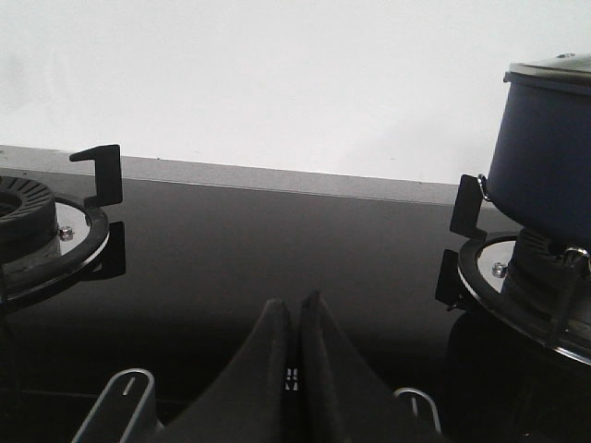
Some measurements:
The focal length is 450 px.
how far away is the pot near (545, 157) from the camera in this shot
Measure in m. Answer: 0.252 metres
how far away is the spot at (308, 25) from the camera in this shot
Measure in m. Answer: 0.496 metres
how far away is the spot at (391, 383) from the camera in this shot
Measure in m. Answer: 0.224 metres
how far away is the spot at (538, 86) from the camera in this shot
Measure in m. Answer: 0.247 metres
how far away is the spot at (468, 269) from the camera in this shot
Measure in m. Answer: 0.319 metres
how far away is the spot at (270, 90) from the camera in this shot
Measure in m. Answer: 0.519 metres
